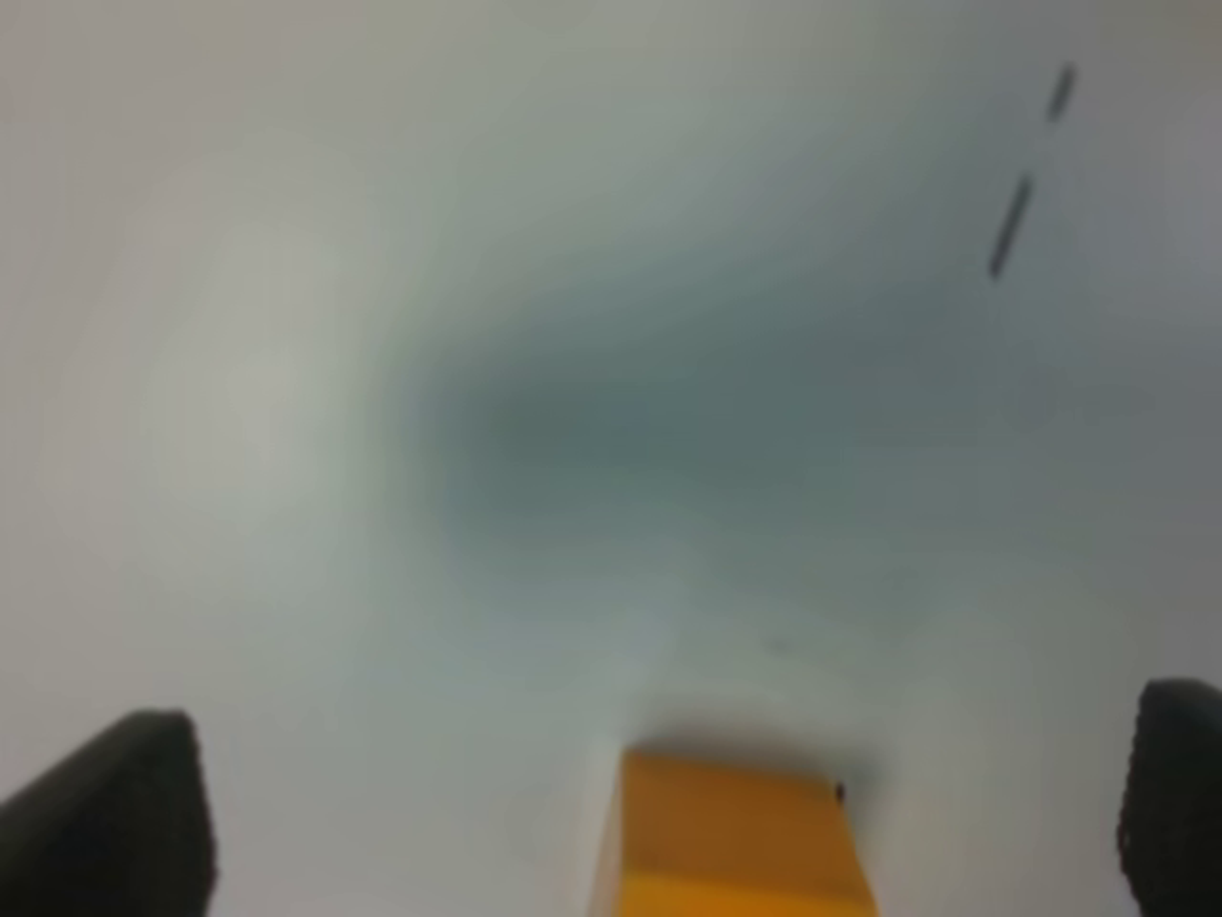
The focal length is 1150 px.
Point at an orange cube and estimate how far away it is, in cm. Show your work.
Location: (736, 851)
Edges: (621, 832), (852, 832)
Span in the image = 852 - 621 = 231 px
Real span ≈ 4.0 cm
Distance = focal length × real span / span in the image = 1150 × 4.0 / 231 = 19.9 cm
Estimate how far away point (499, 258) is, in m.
0.182
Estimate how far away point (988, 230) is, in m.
0.180
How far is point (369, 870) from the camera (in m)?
0.207
